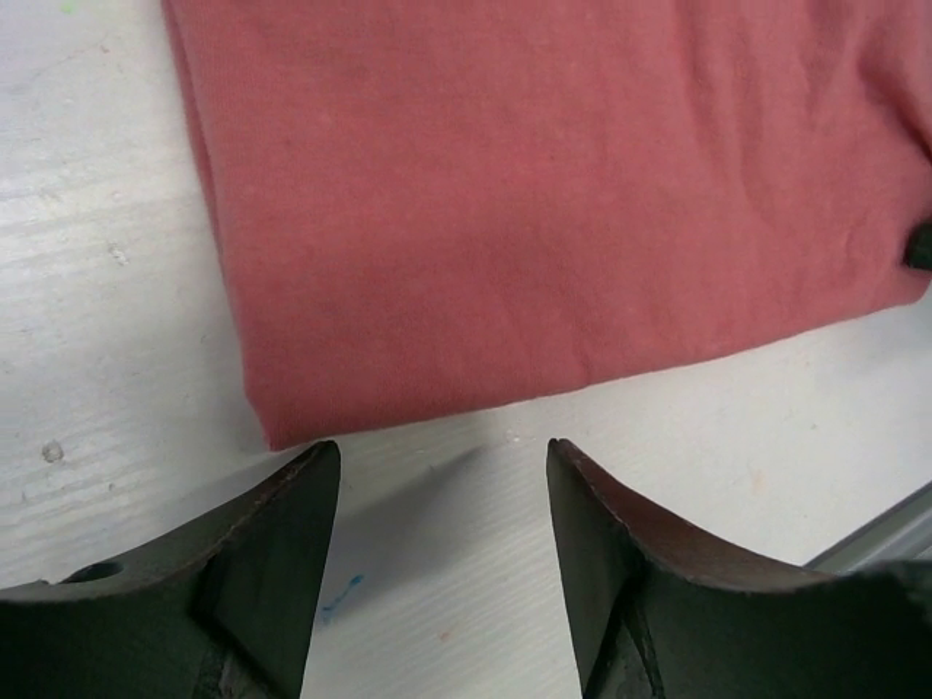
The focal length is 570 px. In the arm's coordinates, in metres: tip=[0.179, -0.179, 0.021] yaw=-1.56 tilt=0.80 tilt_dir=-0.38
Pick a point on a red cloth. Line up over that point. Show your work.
Red cloth: at (484, 203)
Spot straight below the gripper: (427, 434)
Gap right in the picture: about 0.011 m
Gap up in the picture: about 0.062 m
Picture right, in the arm's axes = (cos(yaw), sin(yaw)) = (cos(-1.56), sin(-1.56)) = (0.011, -1.000)
Picture up, in the arm's axes = (-sin(yaw), cos(yaw)) = (1.000, 0.011)
Move = gap right * picture right + gap up * picture up = 0.011 * (0.011, -1.000) + 0.062 * (1.000, 0.011) = (0.062, -0.010) m
Goal = tip + move = (0.179, -0.179) + (0.062, -0.010) = (0.241, -0.189) m
Distance to move = sqrt(0.062^2 + (-0.010)^2) = 0.063 m
Lined up already (within 0.02 m)? 0.063 >= 0.02, so no
